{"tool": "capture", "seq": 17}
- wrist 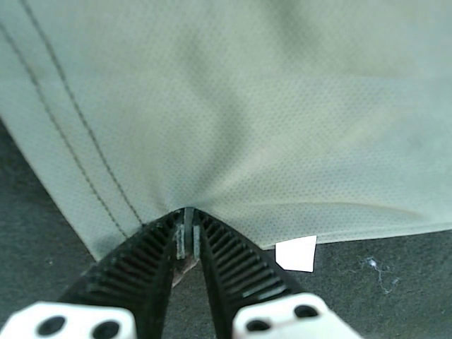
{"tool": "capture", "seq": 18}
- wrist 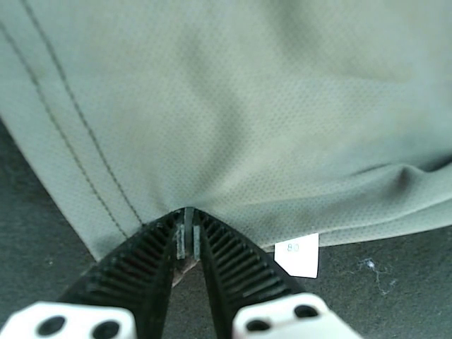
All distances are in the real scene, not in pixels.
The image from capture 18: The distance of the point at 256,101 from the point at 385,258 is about 4.4 in.
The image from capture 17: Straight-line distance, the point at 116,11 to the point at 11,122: 2.0 in.
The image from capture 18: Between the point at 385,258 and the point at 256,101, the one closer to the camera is the point at 256,101.
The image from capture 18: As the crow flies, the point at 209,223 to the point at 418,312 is 5.9 in.
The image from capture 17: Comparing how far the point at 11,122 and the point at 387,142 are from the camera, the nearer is the point at 11,122.
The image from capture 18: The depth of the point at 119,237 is 4.8 in.
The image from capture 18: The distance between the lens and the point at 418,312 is 7.2 in.
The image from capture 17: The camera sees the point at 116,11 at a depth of 4.0 in.
